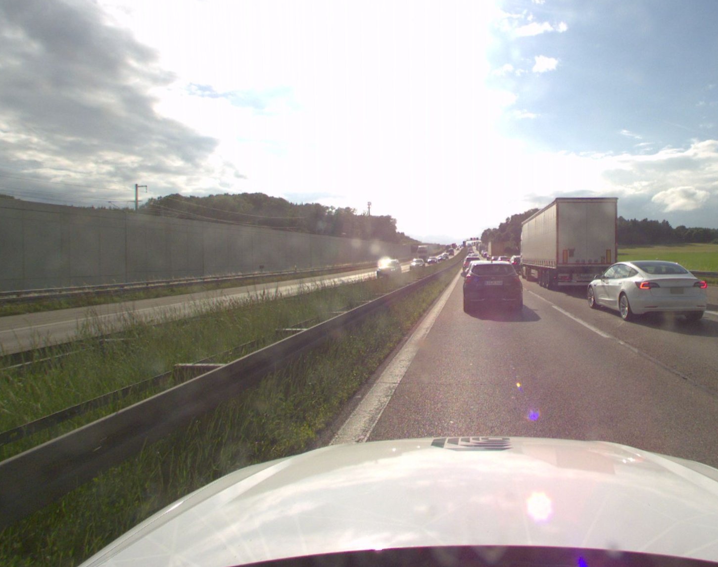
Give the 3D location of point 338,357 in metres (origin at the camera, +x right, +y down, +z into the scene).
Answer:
(-0.17, 0.88, 6.10)

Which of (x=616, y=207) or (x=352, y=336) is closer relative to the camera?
(x=352, y=336)

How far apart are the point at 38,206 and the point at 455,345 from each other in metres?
31.3

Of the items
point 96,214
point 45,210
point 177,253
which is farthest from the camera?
point 177,253

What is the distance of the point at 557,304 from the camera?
47.9ft

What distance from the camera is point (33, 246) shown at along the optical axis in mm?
31989

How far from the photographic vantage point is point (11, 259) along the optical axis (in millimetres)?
30754

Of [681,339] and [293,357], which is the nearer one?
[293,357]

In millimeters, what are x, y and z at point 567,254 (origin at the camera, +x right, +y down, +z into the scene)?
(8776, -1176, 18660)

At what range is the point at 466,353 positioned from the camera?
751cm

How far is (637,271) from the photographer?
10305 mm

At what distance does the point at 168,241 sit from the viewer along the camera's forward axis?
4370cm

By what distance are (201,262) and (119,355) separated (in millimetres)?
45071

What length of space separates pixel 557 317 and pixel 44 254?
31078 mm

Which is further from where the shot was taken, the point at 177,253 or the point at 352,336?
the point at 177,253

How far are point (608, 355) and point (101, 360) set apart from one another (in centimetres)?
629

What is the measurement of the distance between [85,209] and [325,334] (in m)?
33.6

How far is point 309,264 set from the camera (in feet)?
216

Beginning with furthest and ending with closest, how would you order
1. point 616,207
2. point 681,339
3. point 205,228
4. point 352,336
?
1. point 205,228
2. point 616,207
3. point 681,339
4. point 352,336

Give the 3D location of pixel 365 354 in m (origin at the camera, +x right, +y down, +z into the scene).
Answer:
(0.18, 1.02, 7.28)

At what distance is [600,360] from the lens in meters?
6.55

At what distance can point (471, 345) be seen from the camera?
8.24m

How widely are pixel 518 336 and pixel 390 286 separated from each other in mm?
5562
